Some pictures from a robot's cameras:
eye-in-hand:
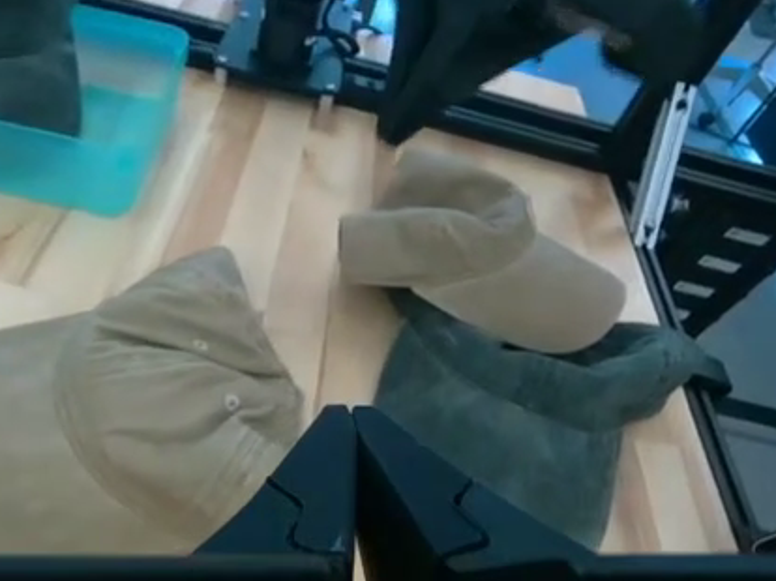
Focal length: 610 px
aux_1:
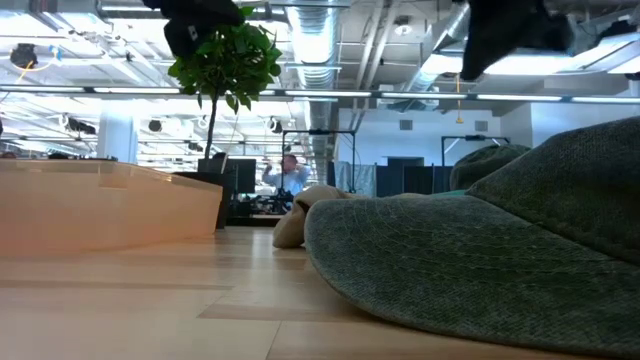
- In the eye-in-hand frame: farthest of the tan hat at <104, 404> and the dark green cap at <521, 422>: dark green cap
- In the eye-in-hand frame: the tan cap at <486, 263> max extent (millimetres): 187
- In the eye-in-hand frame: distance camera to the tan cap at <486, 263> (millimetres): 400
